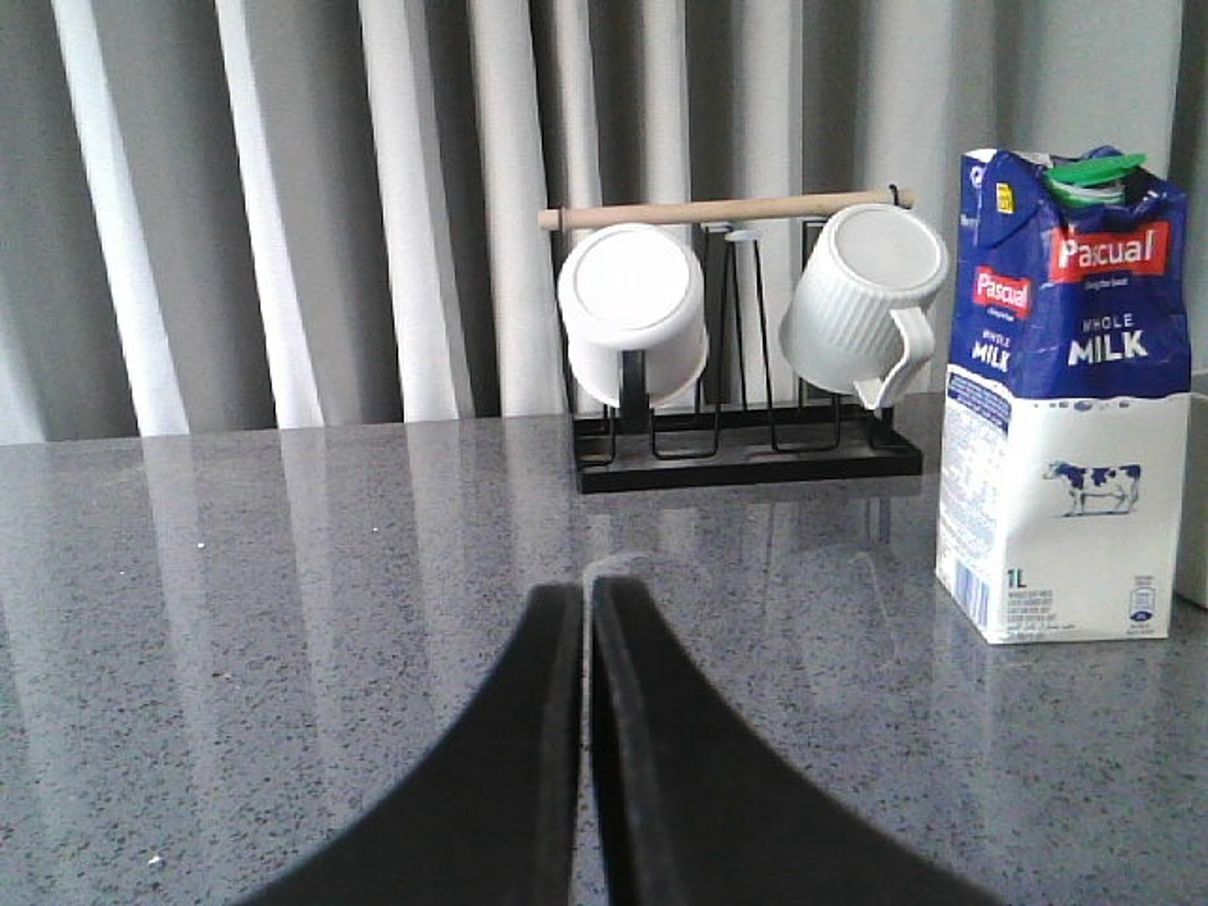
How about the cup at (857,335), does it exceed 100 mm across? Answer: no
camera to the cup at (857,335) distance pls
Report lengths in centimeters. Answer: 55.1 cm
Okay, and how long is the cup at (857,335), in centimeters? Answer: 11.7 cm
